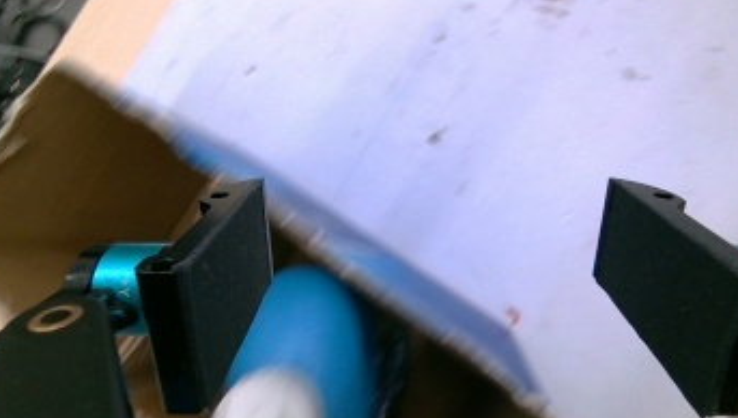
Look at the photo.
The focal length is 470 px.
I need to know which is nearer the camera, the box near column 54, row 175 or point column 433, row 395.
the box near column 54, row 175
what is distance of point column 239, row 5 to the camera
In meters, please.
approx. 0.375 m
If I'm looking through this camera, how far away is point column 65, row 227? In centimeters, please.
approx. 26.8 cm
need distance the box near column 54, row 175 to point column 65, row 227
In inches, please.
approx. 1.5 in
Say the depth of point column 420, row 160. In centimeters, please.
approx. 33.7 cm
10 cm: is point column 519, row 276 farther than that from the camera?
yep
